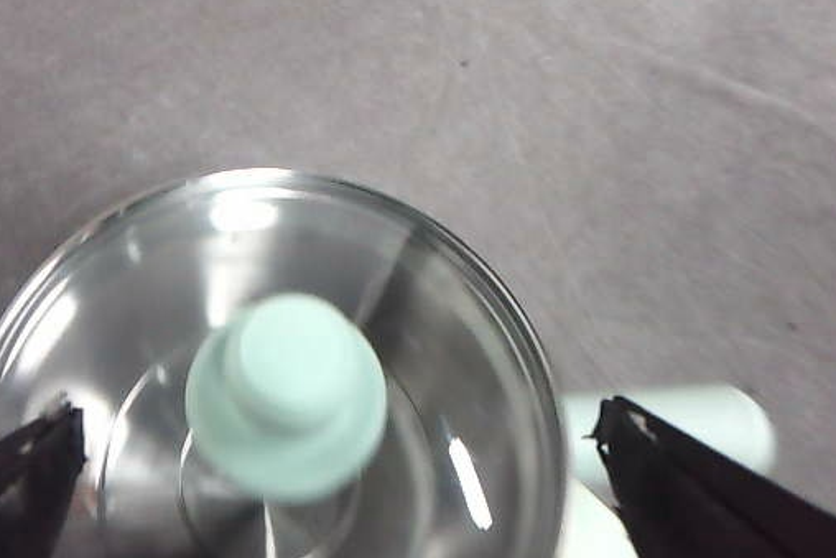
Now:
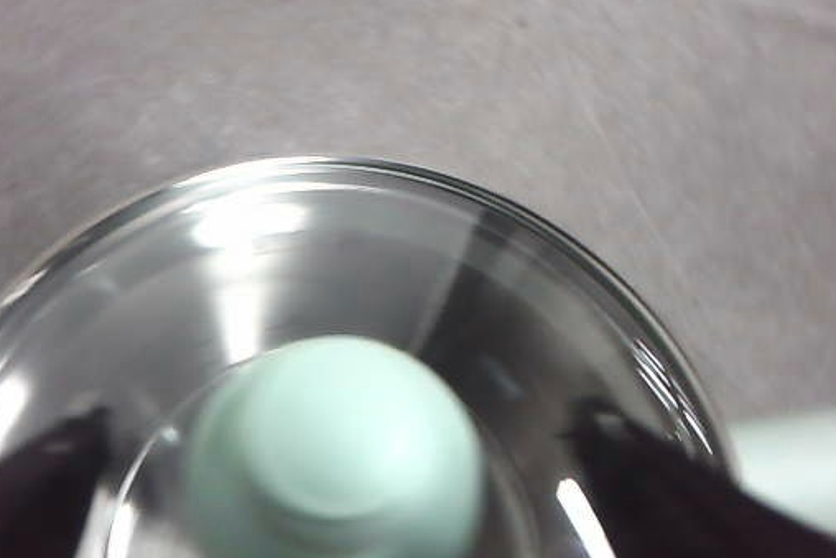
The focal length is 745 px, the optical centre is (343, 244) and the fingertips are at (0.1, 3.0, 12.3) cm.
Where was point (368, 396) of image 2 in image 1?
[316, 334]
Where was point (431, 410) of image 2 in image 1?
[358, 351]
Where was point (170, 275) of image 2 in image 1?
[174, 251]
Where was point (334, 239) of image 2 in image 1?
[297, 236]
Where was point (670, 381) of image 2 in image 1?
[529, 357]
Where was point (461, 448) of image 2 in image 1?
[375, 379]
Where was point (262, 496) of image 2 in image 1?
[241, 388]
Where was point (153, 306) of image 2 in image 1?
[160, 272]
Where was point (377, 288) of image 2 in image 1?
[326, 273]
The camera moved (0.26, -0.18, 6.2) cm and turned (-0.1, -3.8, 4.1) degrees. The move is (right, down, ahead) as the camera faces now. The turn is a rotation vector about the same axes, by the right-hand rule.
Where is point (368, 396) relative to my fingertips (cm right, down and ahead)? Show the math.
Match in image 1: (316, 334)
Lens distortion: small
Without the rotation = (316, 334) rotated by (0.1, 3.8, -4.1) degrees = (372, 333)
Parallax in y = 333 - 396 = -63 px
Pixels from centre = 333 - 244 = 89 px
Depth = (focal length · move down - pixels from centre · move ahead) / parallax = (745 · (-0.18) - 89 · 6.2) / (-63) = (-134.1 - 551.8) / (-63) = -685.9 / (-63) = 10.9 cm
Right of the camera = (x - centre x) · depth / focal length = (368 - 343) · 10.9 / 745 = 0.4 cm
Down from the camera = (y - centre y) · depth / focal length = (396 - 244) · 10.9 / 745 = 2.2 cm
From the fingertips = (right, down, depth) - fingertips = (0.4, 2.2, 10.9) - (0.1, 3.0, 12.3) = (0.3, -0.8, -1.4) cm
If I closed now, would that point be between the fingertips? maybe
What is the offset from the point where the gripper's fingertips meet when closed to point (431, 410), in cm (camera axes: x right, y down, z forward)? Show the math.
Match in image 1: (358, 351)
Lens distortion: small
Without the rotation = (358, 351) rotated by (0.1, 3.8, -4.1) degrees = (415, 347)
Parallax in y = 347 - 410 = -63 px
Pixels from centre = 347 - 244 = 103 px
Depth = (focal length · move down - pixels from centre · move ahead) / parallax = (745 · (-0.18) - 103 · 6.2) / (-63) = (-134.1 - 638.6) / (-63) = -772.7 / (-63) = 12.3 cm
Right of the camera = (x - centre x) · depth / focal length = (431 - 343) · 12.3 / 745 = 1.5 cm
Down from the camera = (y - centre y) · depth / focal length = (410 - 244) · 12.3 / 745 = 2.7 cm
From the fingertips = (right, down, depth) - fingertips = (1.5, 2.7, 12.3) - (0.1, 3.0, 12.3) = (1.4, -0.3, 0.0) cm
If I closed now, would that point be between the fingertips? yes
